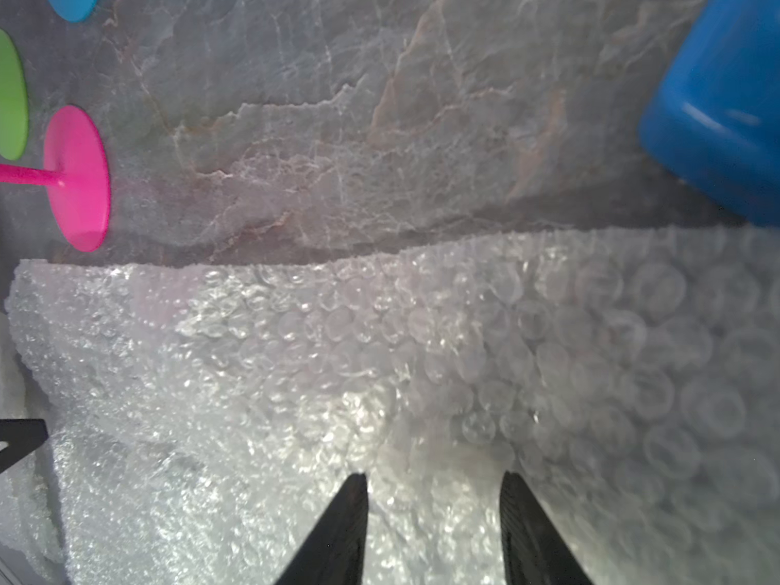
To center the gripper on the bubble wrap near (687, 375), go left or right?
Right.
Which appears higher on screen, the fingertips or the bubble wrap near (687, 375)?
The bubble wrap near (687, 375).
